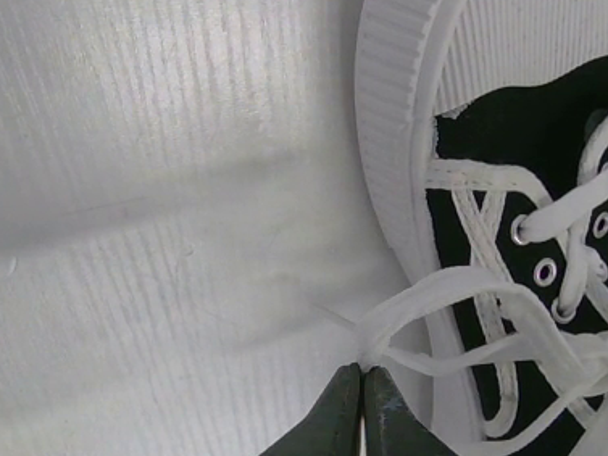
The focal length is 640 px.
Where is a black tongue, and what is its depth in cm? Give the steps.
Location: (534, 128)
Edge pixels: (526, 87), (559, 195)
Span in pixels = sqrt((559 - 526)^2 + (195 - 87)^2) = 113 px
Real span: about 3.4 cm
Depth = focal length * real span / span in pixels = 640 * 3.4 / 113 = 19.3 cm
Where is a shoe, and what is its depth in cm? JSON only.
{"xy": [495, 73], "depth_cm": 16.3}
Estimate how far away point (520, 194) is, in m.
0.176
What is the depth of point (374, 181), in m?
0.194
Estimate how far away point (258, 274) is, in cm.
19.9
